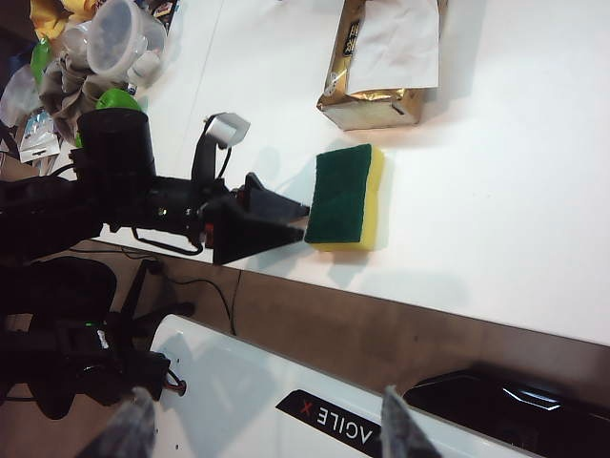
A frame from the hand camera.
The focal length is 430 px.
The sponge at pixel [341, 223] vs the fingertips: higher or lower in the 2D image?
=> higher
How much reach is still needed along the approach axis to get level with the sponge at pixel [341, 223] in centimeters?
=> 30
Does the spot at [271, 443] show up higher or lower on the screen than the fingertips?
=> lower
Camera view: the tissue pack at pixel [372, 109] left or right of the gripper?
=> right
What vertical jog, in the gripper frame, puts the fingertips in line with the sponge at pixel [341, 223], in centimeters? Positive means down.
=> +14
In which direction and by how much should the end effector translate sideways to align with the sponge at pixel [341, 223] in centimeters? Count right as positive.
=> +3
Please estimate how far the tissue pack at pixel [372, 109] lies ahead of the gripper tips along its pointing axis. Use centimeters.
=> 36
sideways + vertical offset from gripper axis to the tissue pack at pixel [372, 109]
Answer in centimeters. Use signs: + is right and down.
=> [+6, +4]
